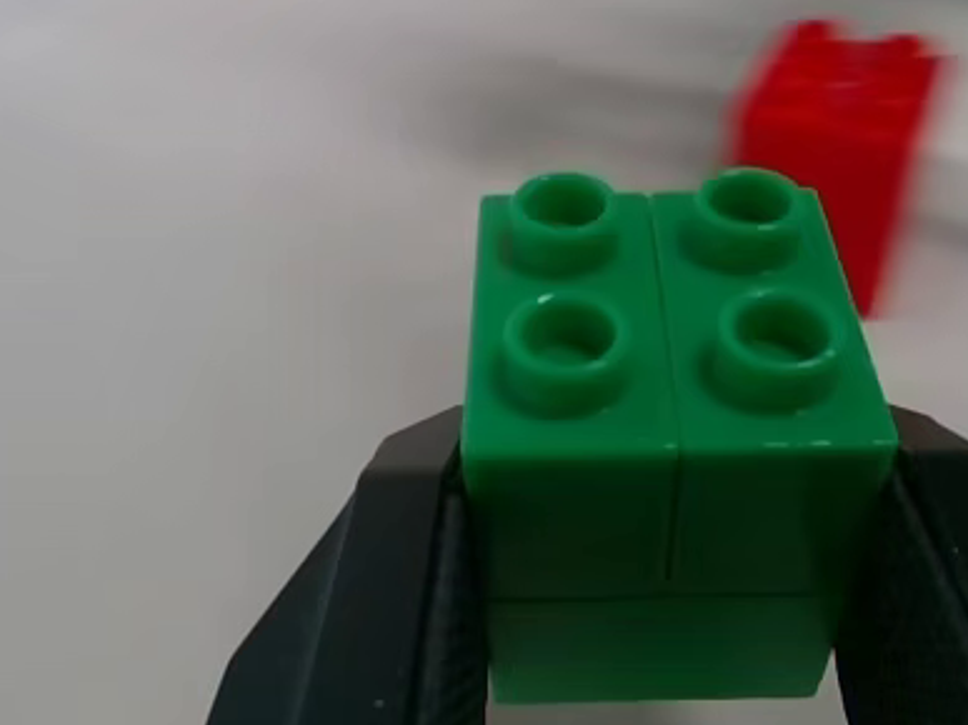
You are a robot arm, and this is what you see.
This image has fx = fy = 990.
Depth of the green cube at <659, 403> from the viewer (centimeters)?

7.6 centimetres.

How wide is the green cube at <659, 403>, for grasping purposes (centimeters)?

3.3 centimetres.

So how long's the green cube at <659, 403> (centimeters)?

4.8 centimetres.

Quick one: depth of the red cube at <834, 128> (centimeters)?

16.2 centimetres.

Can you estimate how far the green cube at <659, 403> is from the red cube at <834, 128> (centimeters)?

10.3 centimetres.

